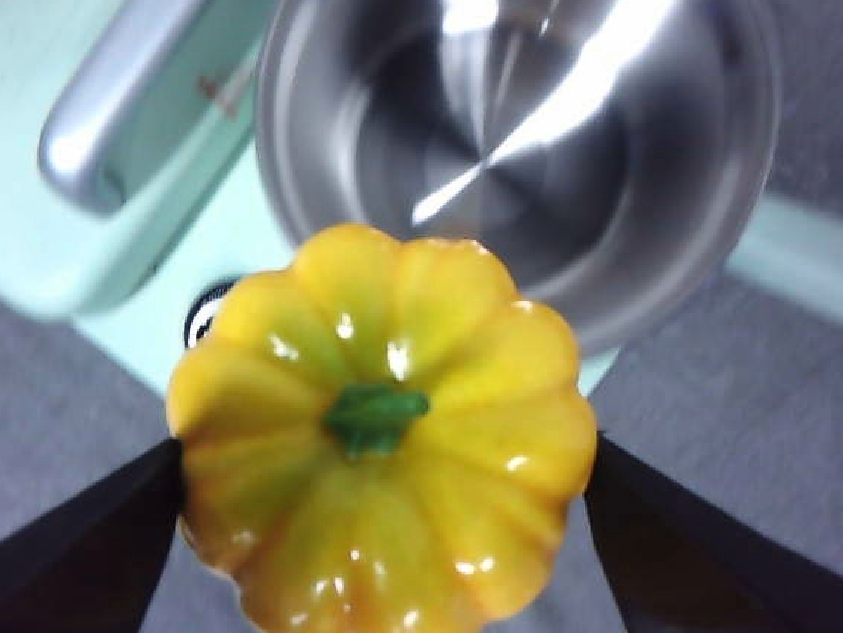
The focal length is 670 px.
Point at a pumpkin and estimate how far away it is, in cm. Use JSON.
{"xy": [380, 429], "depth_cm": 10.3}
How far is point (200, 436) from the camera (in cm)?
10.5
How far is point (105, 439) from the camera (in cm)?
36.0
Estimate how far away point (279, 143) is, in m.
0.216
